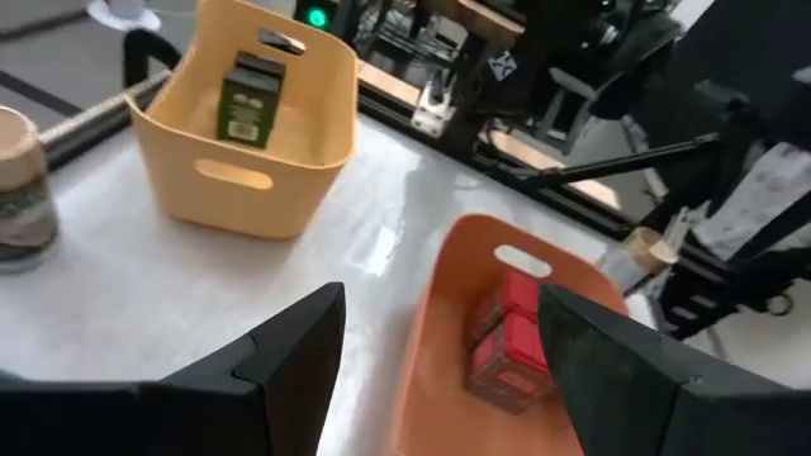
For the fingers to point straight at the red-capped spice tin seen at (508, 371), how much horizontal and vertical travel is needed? 77 mm to the right, 183 mm down
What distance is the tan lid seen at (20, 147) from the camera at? ~256 mm
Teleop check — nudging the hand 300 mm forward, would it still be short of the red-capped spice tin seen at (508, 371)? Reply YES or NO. NO
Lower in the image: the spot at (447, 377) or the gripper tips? the spot at (447, 377)
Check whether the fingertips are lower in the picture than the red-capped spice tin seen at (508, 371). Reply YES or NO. NO
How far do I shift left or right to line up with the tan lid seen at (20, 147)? 255 mm to the left
